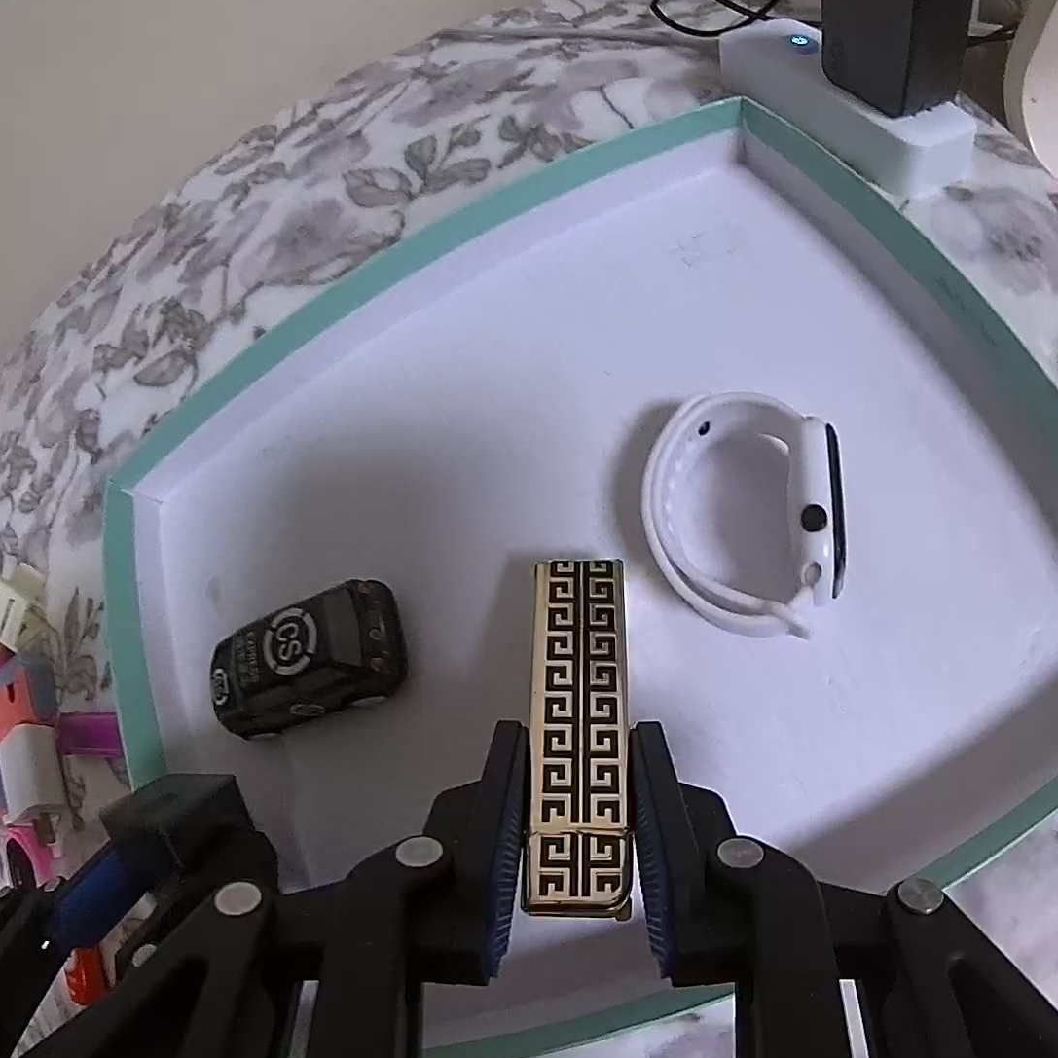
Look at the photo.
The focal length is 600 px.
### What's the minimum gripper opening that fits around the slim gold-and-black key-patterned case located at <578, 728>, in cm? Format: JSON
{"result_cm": 2.0}

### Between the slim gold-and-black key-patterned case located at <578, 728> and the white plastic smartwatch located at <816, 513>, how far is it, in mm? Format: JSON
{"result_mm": 65}

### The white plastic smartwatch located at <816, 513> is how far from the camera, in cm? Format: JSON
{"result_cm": 11.4}

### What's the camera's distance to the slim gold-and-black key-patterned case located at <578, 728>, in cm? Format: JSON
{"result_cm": 11.9}

